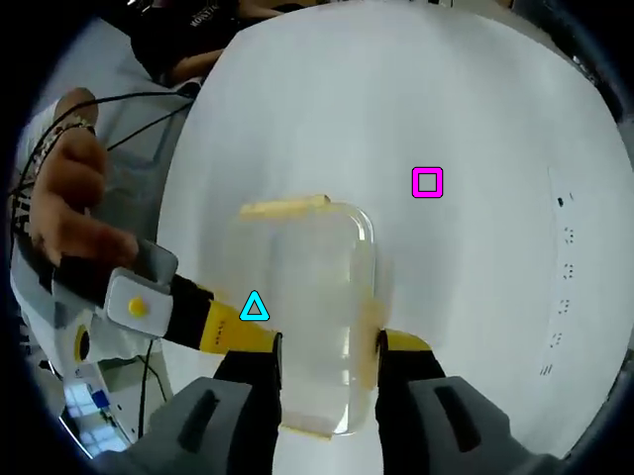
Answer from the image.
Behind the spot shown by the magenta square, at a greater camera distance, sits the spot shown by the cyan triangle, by 37mm.
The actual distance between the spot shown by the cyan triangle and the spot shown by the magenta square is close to 219mm.
